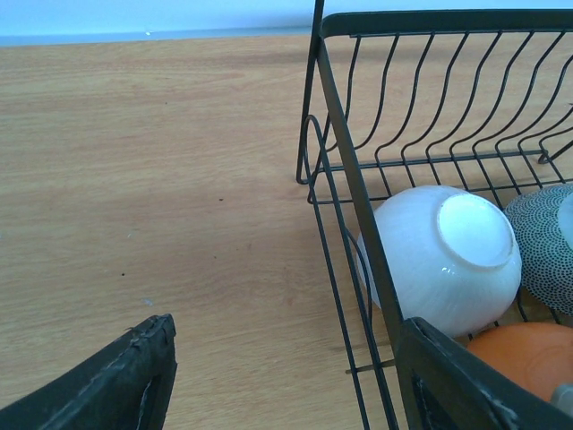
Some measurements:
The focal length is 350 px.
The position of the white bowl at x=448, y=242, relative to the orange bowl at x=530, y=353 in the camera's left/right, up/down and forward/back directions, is 4.4 centimetres left, 6.6 centimetres up and 1.4 centimetres forward.
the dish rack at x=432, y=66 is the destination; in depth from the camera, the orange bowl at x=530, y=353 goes farther
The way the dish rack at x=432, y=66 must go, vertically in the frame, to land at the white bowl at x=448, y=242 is down.
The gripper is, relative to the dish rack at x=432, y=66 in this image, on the left.
